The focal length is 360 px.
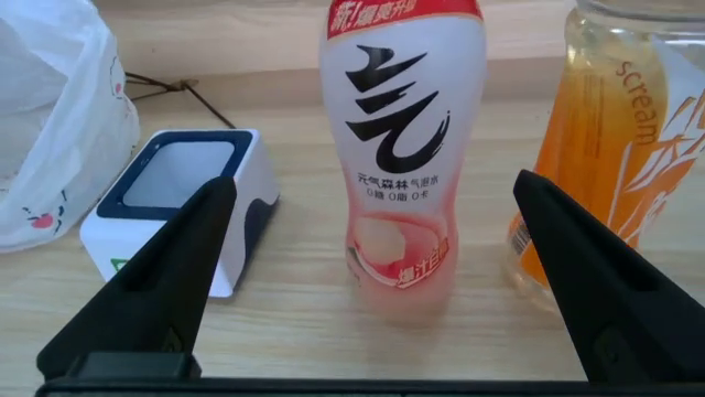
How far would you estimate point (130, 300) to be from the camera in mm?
71

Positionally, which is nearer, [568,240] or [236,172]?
[568,240]

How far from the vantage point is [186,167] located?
10.11 inches

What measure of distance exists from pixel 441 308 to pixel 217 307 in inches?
5.73

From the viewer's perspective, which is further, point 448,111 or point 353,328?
point 353,328

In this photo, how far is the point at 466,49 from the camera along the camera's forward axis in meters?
0.118

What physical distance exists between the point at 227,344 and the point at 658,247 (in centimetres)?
28.7

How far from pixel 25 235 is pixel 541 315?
389mm

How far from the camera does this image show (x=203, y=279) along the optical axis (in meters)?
0.092

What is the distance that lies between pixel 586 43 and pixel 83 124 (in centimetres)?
35.2

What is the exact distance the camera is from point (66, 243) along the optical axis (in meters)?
0.302

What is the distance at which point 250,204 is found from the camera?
10.12 inches

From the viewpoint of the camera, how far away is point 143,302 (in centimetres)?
7.1

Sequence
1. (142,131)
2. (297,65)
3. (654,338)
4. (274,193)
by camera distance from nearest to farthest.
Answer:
(654,338) < (274,193) < (142,131) < (297,65)

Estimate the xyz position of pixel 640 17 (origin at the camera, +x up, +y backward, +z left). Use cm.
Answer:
(6.2, -12.2, -10.0)

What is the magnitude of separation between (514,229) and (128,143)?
1.191 feet

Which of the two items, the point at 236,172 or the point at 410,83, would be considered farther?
the point at 236,172

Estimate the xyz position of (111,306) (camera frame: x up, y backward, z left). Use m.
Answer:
(-0.021, -0.070, 0.046)

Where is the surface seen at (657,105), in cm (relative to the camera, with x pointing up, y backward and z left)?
(3.4, -12.9, -11.2)

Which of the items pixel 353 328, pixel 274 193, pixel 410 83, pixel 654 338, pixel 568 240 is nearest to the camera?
pixel 654 338

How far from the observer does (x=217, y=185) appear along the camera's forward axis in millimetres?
105

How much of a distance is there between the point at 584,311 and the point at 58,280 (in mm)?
337

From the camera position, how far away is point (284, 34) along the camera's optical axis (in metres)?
0.531
